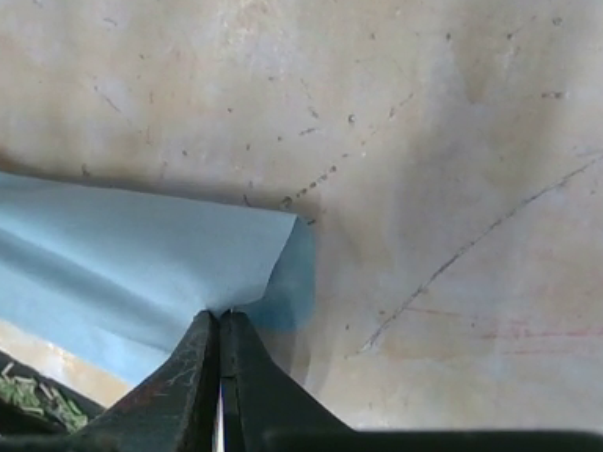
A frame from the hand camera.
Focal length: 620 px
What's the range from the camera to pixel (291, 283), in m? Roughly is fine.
0.16 metres.
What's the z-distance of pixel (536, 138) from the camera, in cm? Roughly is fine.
13 centimetres.
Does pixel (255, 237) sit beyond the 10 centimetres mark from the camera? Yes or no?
Yes.
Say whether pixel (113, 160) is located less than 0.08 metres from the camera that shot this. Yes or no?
No.
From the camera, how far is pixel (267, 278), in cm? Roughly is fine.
15 centimetres.
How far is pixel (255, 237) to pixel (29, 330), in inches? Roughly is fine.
4 inches.
